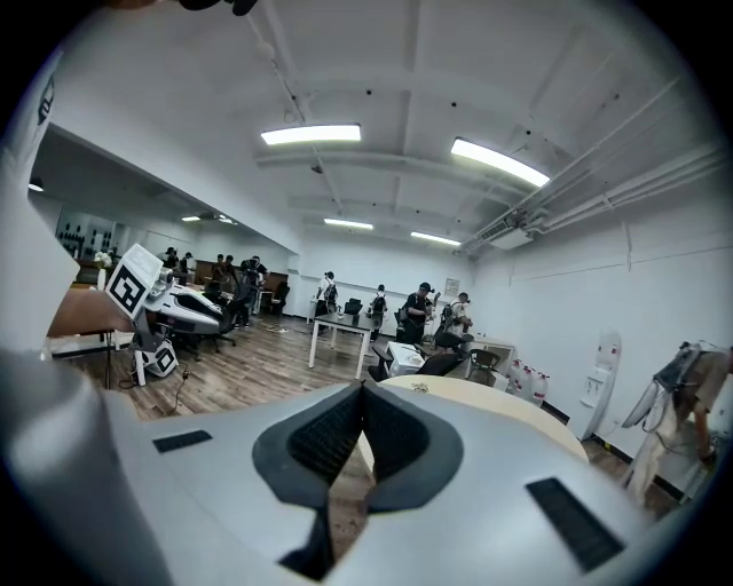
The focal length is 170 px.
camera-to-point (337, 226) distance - 16 ft
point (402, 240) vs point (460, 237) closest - Point (460, 237)
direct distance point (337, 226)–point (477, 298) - 15 ft
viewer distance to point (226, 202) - 7 ft
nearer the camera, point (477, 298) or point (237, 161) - Point (237, 161)
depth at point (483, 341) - 9 ft
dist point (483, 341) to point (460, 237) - 9 ft
